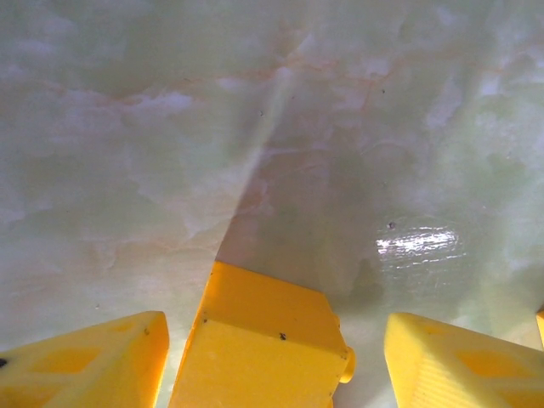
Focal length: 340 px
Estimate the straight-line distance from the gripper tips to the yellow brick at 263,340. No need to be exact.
About 17mm
